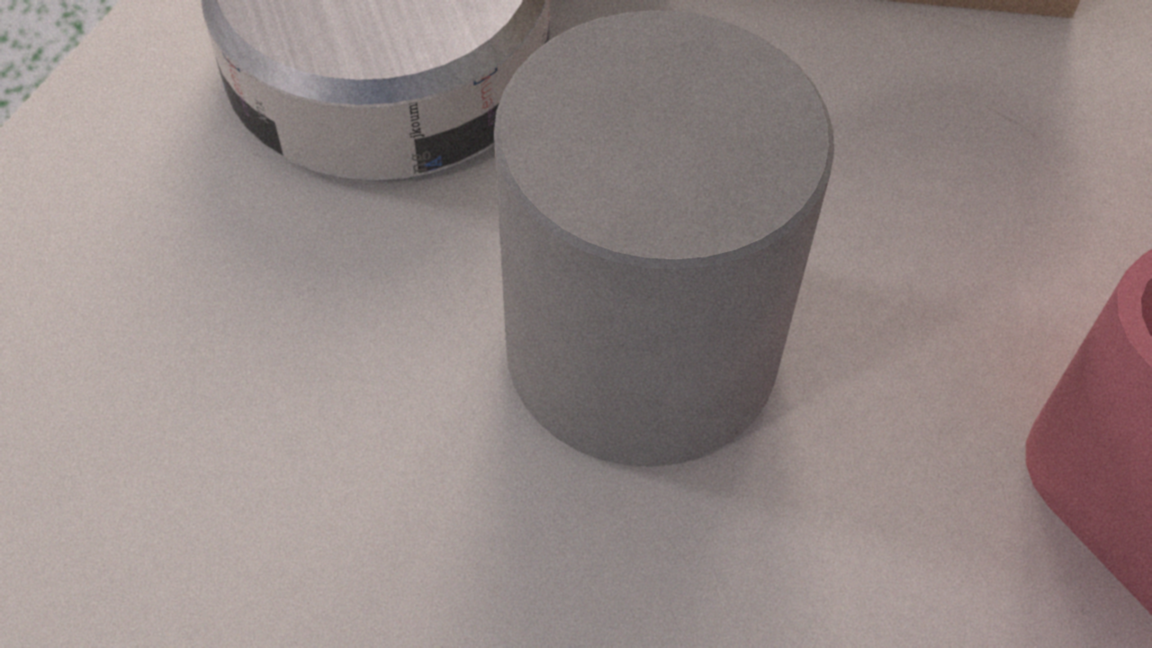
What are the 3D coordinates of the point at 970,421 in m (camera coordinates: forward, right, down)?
(0.302, 0.088, 0.022)

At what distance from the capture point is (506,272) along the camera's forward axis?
270 millimetres

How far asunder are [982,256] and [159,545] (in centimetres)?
20.0

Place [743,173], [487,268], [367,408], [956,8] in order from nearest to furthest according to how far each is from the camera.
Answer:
[743,173]
[367,408]
[487,268]
[956,8]

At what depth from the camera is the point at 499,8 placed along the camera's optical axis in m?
0.322

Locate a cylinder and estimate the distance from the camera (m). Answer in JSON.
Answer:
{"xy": [655, 229], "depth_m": 0.235}

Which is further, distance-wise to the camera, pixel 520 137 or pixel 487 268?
pixel 487 268

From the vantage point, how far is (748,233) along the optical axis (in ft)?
0.771

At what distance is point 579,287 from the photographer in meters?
0.244

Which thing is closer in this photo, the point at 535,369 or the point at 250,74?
the point at 535,369

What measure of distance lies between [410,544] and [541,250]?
0.254ft

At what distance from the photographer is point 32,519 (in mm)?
286

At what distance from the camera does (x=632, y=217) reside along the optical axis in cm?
23.7

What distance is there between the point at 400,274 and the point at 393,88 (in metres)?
0.044

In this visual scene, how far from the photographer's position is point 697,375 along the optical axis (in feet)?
0.865

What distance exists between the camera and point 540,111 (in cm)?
25.0

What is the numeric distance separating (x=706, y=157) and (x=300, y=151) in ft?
0.409

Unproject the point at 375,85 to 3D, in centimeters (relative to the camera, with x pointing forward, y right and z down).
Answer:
(30.9, -4.6, -5.4)
